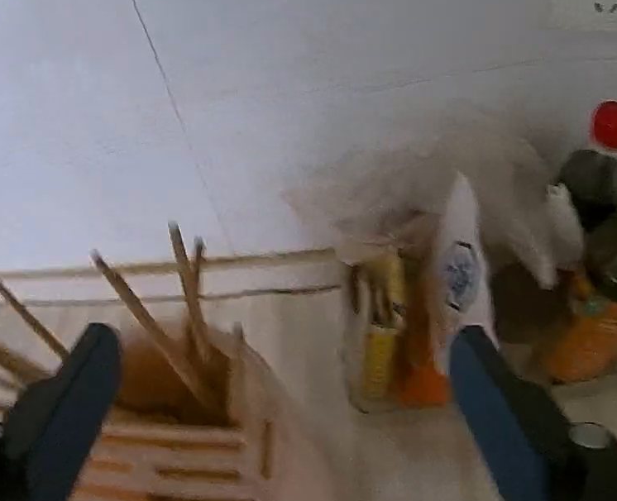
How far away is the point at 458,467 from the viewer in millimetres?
377

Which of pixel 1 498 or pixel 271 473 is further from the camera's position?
pixel 271 473

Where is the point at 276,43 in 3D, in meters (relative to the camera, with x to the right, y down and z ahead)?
(-0.020, -0.131, 0.302)

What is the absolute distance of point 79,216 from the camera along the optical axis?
16.99 inches

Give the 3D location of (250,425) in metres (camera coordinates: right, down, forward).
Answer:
(-0.027, 0.082, 0.227)

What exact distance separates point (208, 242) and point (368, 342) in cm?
19.8

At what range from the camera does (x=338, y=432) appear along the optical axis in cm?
41.1

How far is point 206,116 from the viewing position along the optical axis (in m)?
0.348

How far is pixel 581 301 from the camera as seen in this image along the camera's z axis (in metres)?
0.307

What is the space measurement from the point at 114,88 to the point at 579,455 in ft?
1.131

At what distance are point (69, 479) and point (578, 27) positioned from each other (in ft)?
1.184

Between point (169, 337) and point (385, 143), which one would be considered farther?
point (385, 143)

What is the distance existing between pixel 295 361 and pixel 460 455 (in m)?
0.171

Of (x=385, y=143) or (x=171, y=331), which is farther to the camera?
(x=385, y=143)

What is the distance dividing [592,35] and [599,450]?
319 millimetres

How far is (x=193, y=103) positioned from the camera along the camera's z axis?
0.338 metres

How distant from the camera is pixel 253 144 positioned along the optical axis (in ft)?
1.213

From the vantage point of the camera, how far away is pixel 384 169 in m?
0.367

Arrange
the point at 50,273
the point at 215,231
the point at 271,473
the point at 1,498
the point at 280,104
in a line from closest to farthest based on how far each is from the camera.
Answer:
the point at 1,498
the point at 271,473
the point at 280,104
the point at 215,231
the point at 50,273

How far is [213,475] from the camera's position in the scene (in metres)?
0.213

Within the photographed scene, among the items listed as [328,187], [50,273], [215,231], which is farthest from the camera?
[50,273]

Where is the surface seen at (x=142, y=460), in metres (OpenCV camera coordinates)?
(-0.078, 0.103, 0.220)

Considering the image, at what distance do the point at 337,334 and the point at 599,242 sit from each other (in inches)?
10.01
